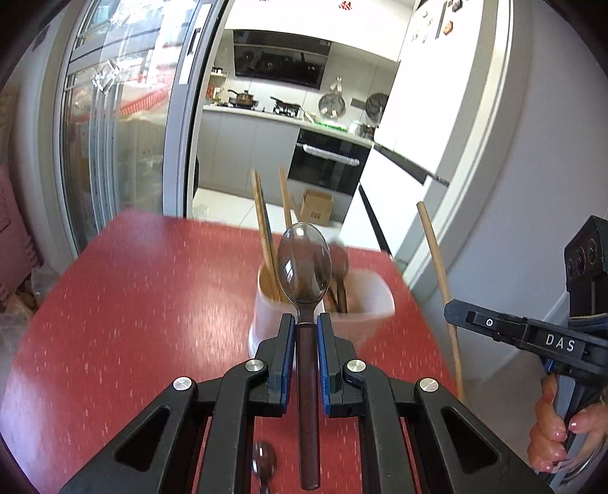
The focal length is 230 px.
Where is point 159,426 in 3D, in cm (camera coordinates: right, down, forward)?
(-4.6, 5.2, 4.8)

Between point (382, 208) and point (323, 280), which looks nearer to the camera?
point (323, 280)

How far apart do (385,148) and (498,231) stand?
29.88 inches

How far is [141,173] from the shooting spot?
59.2 cm

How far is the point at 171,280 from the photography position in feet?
1.192

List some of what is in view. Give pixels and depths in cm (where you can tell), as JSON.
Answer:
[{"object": "translucent white container", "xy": [373, 314]}, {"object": "red table", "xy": [132, 305], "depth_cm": 29.3}, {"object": "metal spoon", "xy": [304, 262], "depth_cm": 13.2}, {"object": "glass sliding door", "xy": [114, 132]}]

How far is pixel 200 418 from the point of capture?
0.061 m

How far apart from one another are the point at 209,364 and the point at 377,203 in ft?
2.975

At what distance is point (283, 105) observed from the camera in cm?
173.2

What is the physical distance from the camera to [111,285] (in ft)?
0.995

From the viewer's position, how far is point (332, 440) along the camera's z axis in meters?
0.223

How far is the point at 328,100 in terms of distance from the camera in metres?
1.881

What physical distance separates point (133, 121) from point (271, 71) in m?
1.906

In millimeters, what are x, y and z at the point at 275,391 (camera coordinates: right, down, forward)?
(-11, 45, 71)

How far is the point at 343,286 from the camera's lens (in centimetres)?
29.6

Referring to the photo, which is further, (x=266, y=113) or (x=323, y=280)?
(x=266, y=113)

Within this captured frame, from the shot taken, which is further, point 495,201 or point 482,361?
point 482,361

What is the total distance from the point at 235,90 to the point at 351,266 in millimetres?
2293
